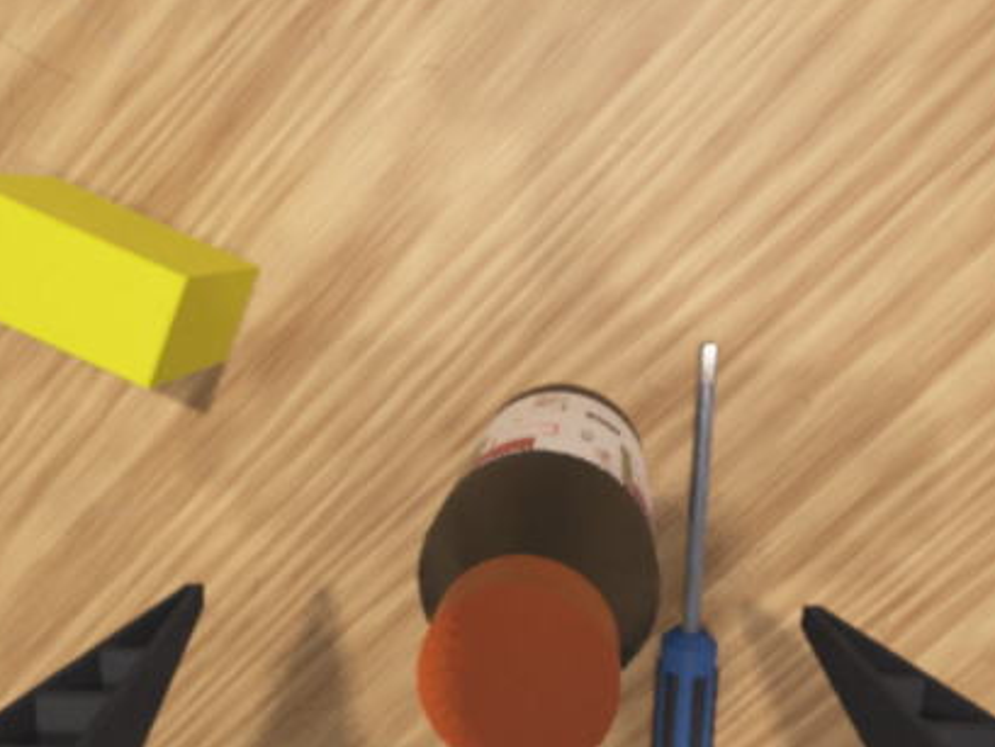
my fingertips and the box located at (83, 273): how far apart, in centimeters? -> 13.0 cm.
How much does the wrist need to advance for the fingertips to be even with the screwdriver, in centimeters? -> 8.2 cm.
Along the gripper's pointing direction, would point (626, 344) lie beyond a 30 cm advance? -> No.
